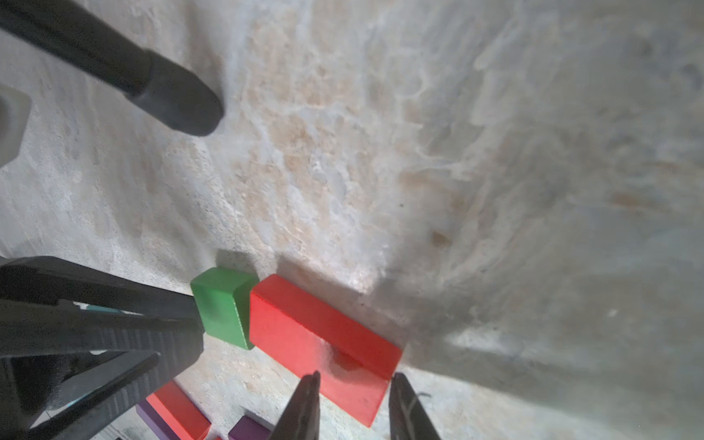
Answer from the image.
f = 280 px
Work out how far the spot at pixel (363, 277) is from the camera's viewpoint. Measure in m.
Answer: 0.102 metres
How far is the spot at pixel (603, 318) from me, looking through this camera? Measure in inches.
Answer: 2.7 inches
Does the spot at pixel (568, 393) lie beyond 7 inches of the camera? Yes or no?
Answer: No
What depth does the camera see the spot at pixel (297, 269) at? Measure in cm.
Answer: 11.8 centimetres
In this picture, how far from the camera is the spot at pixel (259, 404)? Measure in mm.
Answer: 178 millimetres
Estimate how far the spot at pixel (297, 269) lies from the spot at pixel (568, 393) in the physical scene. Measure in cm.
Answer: 9.8 centimetres
